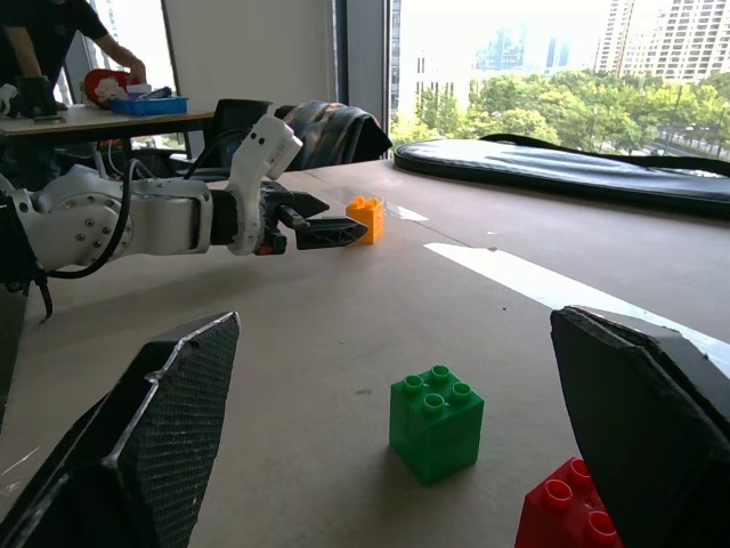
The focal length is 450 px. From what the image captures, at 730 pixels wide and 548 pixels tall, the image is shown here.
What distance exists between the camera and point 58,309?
0.345m

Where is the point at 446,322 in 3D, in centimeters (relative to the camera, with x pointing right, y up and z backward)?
(6.5, -3.7, -33.0)

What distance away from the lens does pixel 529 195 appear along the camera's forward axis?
0.640 meters

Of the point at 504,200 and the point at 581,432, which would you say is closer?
the point at 581,432

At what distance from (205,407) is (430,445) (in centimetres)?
13.9

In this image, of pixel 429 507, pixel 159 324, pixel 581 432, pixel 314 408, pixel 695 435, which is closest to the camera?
pixel 695 435

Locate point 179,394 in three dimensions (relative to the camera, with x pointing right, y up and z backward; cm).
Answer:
(-2.8, -1.9, -7.2)

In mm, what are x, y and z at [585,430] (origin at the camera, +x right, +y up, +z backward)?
(43, -30, -85)

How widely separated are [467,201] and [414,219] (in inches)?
4.59

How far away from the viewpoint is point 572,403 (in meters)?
0.091

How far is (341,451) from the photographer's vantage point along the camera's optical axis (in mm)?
223

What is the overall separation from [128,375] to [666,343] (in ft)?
0.276

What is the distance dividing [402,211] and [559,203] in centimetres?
21.6

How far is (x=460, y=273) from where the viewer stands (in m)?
0.409

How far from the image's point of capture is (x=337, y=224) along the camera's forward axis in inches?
16.67

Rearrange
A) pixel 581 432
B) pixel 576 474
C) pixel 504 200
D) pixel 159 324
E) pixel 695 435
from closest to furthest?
pixel 695 435 < pixel 581 432 < pixel 576 474 < pixel 159 324 < pixel 504 200

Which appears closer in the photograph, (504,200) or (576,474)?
(576,474)

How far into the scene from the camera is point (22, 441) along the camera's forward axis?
0.236 meters

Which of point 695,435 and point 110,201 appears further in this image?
point 110,201

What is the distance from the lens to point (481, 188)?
67.8 cm

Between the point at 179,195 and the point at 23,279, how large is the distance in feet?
0.387

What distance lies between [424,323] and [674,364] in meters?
0.262

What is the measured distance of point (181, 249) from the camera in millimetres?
365
